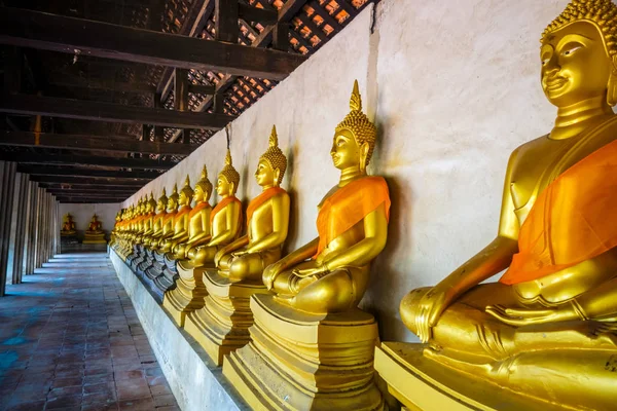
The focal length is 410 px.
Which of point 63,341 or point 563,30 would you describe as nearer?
point 563,30

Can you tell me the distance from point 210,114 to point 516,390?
4865 mm

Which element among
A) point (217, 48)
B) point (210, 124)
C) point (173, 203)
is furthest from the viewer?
point (173, 203)

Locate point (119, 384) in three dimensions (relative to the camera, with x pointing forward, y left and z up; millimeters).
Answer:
(3182, 1454, -1382)

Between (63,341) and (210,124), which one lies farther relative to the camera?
(210,124)

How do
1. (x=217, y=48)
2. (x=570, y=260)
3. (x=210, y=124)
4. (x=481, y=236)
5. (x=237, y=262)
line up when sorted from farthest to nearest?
(x=210, y=124)
(x=217, y=48)
(x=237, y=262)
(x=481, y=236)
(x=570, y=260)

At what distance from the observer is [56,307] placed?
6113 mm

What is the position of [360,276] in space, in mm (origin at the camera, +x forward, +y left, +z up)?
(1724, -217, -298)

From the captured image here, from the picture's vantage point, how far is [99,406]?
2789mm

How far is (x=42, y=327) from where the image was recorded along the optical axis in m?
4.91

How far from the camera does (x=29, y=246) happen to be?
10742 mm

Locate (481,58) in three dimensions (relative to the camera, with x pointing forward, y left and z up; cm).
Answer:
(153, -64, 55)

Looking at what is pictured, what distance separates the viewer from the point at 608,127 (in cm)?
102

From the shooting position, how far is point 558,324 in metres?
0.86

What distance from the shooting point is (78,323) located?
16.9 ft

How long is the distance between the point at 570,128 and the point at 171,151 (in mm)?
6543

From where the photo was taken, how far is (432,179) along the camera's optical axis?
1.72m

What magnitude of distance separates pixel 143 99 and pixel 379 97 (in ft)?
23.7

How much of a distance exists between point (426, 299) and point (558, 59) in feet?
2.35

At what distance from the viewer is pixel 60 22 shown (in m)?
2.80

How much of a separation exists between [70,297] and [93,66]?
3.88m

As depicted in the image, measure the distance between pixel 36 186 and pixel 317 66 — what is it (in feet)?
39.3

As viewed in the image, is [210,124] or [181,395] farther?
[210,124]
